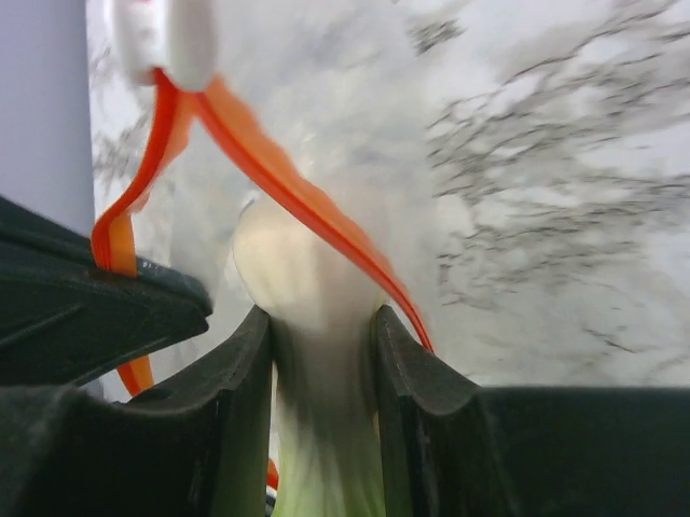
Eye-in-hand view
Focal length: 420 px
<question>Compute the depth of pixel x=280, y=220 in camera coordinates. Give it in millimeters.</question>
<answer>130 mm</answer>
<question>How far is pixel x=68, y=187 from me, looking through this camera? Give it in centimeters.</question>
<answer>62.1 cm</answer>
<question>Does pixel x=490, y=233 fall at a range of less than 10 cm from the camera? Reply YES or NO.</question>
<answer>NO</answer>
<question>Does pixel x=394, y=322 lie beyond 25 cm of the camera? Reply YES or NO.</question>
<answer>NO</answer>
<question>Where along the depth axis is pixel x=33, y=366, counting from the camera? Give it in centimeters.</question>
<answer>12.8 cm</answer>
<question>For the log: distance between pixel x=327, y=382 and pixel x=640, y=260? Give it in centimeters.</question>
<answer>18.1 cm</answer>
